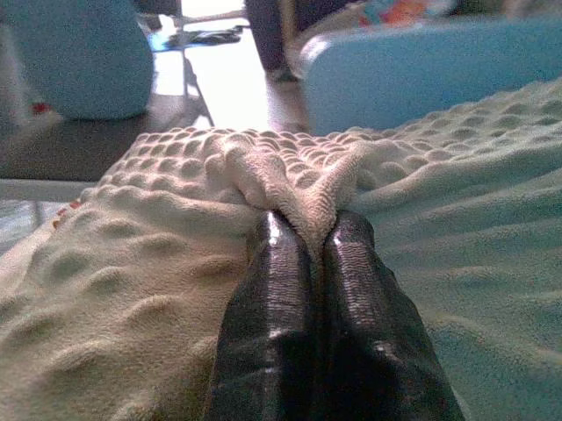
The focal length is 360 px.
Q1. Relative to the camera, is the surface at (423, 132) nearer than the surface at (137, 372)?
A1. no

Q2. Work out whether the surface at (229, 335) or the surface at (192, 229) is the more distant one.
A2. the surface at (192, 229)

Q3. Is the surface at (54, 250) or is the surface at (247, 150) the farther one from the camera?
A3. the surface at (247, 150)

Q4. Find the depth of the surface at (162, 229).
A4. 4.6 in

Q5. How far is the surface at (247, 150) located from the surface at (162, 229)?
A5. 1.6 in

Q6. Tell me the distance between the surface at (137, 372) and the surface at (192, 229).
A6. 2.0 in

